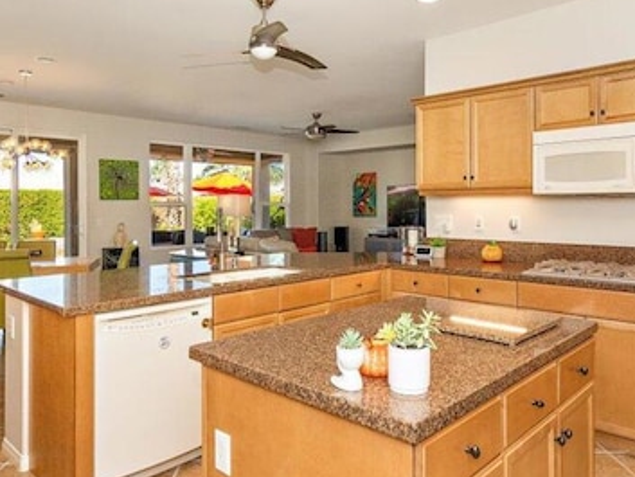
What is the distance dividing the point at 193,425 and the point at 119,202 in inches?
219

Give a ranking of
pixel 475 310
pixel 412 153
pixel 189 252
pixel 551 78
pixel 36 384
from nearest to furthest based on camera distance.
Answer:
pixel 475 310
pixel 36 384
pixel 551 78
pixel 189 252
pixel 412 153

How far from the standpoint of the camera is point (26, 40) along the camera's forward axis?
410 cm

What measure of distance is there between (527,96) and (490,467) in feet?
9.19

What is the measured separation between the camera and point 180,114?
740 centimetres

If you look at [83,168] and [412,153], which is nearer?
[83,168]

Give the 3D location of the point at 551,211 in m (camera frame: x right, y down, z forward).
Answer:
(1.64, -0.19, 3.66)

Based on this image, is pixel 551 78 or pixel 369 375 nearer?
pixel 369 375

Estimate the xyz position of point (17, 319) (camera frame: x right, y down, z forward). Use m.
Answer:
(-1.48, 0.39, 2.69)

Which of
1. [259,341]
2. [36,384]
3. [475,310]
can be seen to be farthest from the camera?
[36,384]

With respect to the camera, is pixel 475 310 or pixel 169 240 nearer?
pixel 475 310

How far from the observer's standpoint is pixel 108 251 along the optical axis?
292 inches

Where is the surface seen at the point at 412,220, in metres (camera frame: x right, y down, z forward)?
(1.66, -0.33, 9.19)

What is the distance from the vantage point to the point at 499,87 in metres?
3.58

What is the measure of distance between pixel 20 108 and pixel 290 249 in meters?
3.82

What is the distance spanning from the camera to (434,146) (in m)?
3.98

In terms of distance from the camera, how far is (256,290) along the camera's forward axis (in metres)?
2.96

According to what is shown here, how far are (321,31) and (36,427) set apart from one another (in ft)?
10.2

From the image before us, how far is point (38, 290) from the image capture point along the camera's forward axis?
2.63 m

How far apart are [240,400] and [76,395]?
1.18m

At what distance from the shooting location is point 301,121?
7.94 m

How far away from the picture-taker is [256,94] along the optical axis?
6095 mm

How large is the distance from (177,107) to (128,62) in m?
2.14
